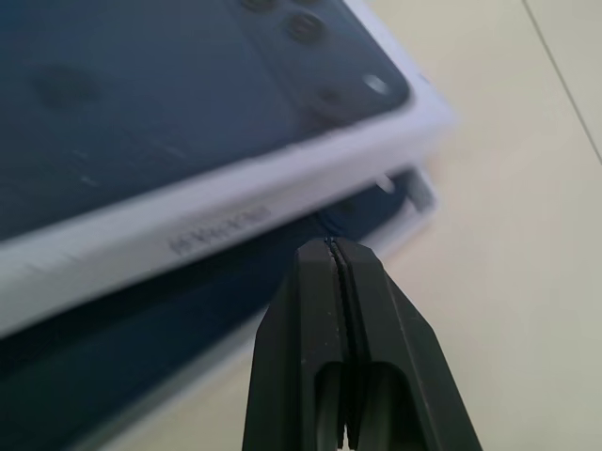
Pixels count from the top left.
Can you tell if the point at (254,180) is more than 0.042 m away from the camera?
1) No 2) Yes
2

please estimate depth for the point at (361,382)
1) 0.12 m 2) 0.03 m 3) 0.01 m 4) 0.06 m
4

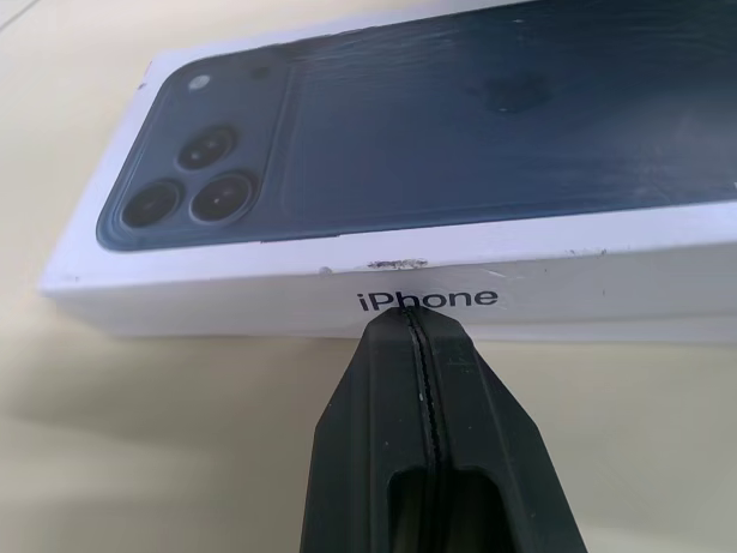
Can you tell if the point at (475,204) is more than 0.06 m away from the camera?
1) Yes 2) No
1

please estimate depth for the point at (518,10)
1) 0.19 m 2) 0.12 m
2

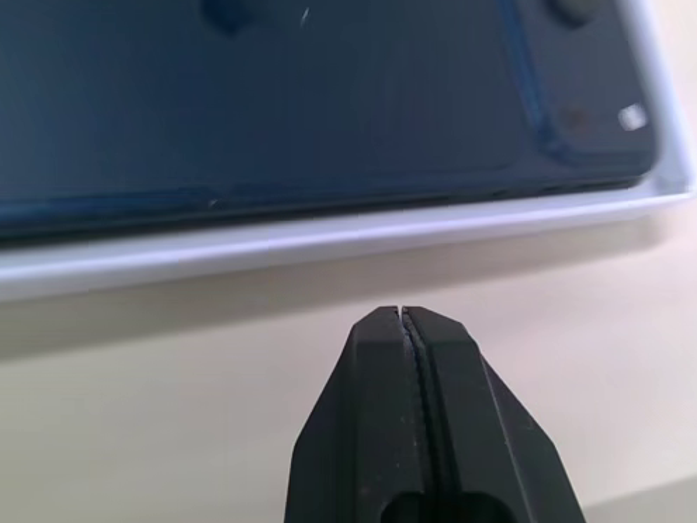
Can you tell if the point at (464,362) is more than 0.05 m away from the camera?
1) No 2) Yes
2

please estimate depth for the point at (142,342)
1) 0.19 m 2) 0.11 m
2

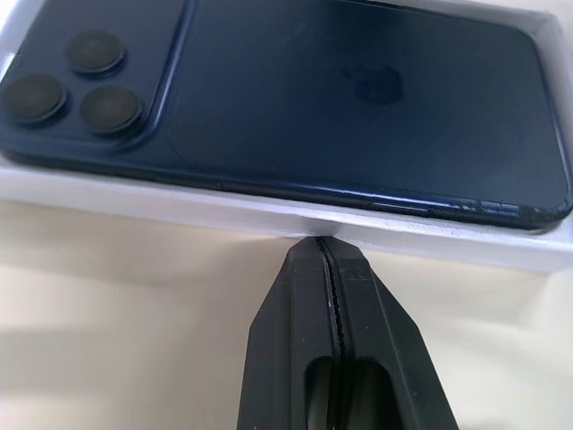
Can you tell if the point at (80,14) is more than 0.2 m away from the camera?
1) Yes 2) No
2

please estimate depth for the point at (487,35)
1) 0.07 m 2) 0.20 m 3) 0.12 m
3

